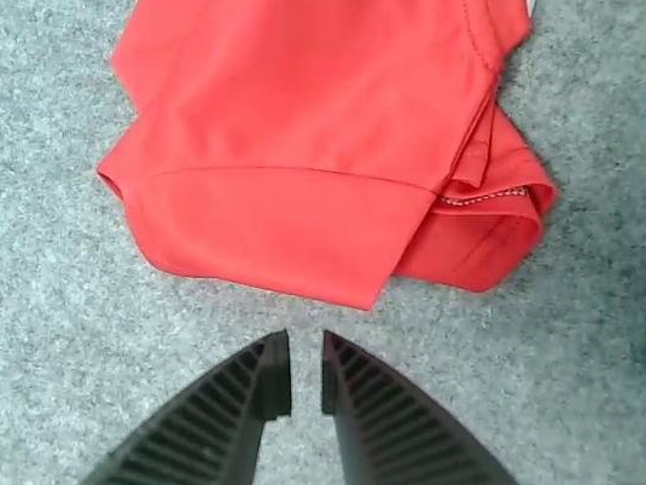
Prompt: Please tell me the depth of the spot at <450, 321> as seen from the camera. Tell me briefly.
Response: 9.2in.

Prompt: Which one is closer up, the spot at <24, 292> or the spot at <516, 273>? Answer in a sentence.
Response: That's the spot at <516, 273>.

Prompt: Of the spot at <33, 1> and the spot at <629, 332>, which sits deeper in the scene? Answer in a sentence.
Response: The spot at <33, 1> sits farther back.

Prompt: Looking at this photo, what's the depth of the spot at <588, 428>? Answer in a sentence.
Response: It's roughly 8.7in from the lens.

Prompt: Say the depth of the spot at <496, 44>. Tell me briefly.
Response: Looks like 8.3in.

